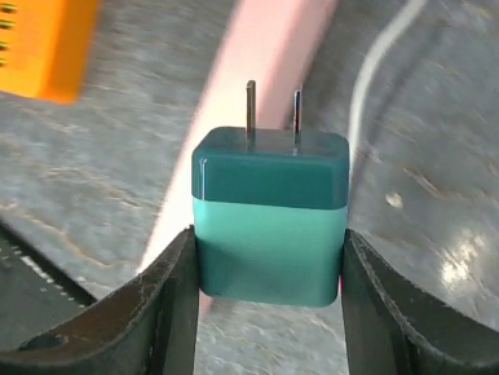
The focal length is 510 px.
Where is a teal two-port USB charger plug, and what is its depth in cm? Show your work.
Pixel: (269, 188)
Edge pixels: (193, 188), (348, 198)
Apparent size = sqrt((348 - 193)^2 + (198 - 188)^2) = 155 px
Real size ≈ 3.9 cm
Distance = focal length * real size / apparent size = 510 * 3.9 / 155 = 12.8 cm
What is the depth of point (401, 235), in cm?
25.9
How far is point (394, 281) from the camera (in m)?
0.104
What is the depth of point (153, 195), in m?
0.296
